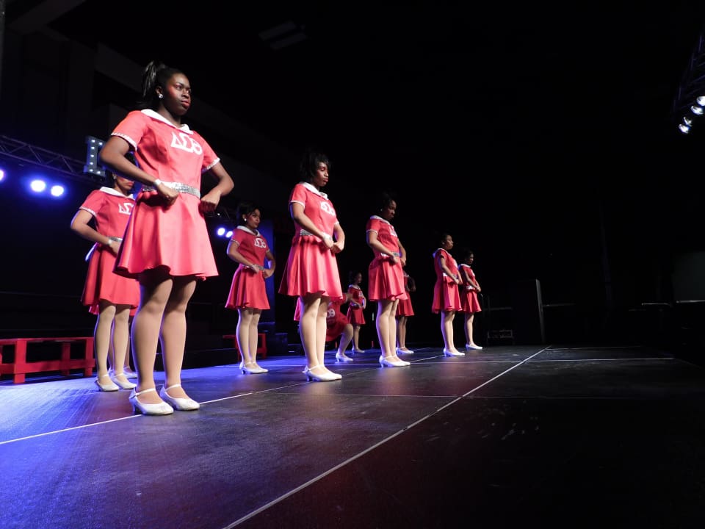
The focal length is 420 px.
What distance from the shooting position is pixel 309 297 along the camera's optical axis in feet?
8.45

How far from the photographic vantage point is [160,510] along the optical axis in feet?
2.01

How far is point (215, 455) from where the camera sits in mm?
909

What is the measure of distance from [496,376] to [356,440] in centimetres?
142

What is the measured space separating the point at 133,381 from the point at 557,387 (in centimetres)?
279

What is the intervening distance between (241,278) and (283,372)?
38.3 inches

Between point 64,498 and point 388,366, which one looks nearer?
point 64,498

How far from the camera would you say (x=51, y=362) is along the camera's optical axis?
4188mm

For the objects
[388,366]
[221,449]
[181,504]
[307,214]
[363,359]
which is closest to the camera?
[181,504]

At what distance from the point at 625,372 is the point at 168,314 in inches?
86.6

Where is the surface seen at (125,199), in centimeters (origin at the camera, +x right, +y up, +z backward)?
(-151, 43, -279)

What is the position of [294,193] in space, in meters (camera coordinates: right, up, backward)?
(-0.36, 0.44, -2.60)

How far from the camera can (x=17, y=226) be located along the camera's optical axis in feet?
20.6

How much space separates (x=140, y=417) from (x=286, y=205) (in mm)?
8239

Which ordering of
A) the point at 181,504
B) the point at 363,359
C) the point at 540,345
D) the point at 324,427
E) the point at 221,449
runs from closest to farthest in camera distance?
the point at 181,504
the point at 221,449
the point at 324,427
the point at 363,359
the point at 540,345

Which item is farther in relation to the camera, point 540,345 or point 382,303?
point 540,345

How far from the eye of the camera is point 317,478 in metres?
0.73

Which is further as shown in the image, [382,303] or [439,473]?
[382,303]

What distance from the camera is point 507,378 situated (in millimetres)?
2059

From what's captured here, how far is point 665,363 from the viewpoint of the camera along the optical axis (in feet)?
8.04

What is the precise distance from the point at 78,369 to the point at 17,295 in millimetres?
1567

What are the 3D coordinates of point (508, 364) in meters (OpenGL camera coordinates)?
(1.10, -0.70, -2.94)

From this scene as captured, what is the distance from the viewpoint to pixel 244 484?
0.71m
